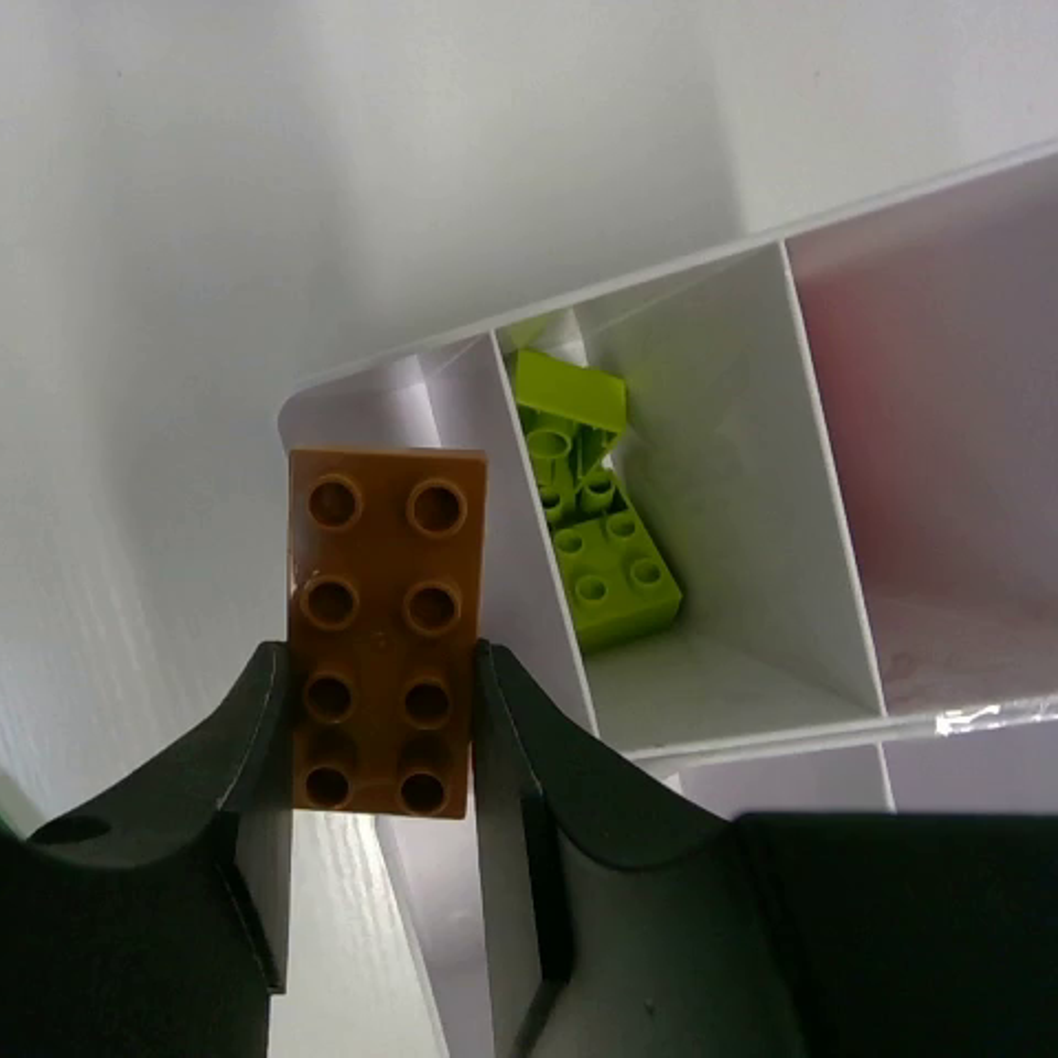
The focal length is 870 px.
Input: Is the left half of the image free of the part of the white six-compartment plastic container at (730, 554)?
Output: yes
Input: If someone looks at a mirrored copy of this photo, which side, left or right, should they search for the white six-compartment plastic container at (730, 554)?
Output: left
